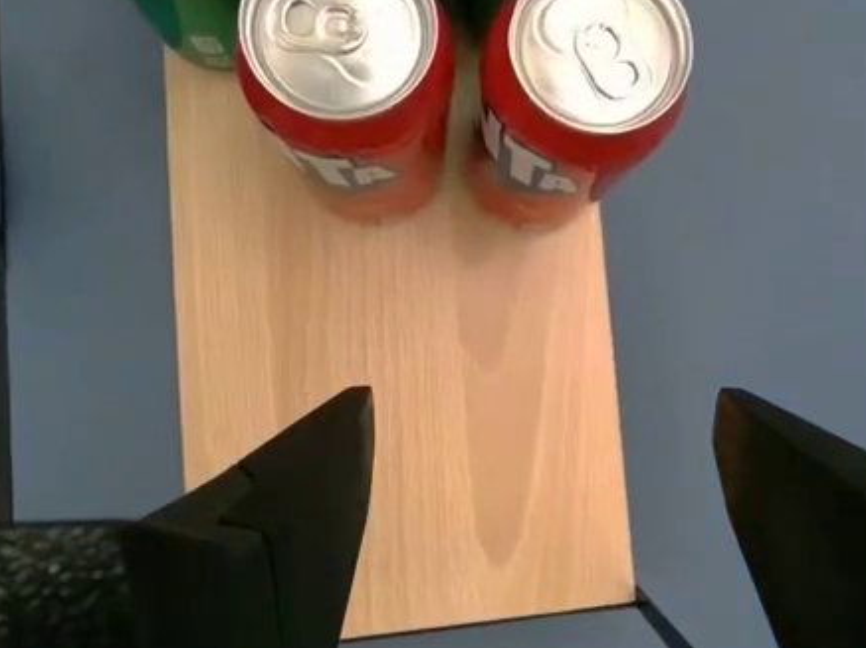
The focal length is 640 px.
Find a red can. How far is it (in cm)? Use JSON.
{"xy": [345, 56], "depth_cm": 17.2}
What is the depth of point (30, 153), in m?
0.317
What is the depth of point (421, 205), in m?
0.280
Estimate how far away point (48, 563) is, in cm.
3.6
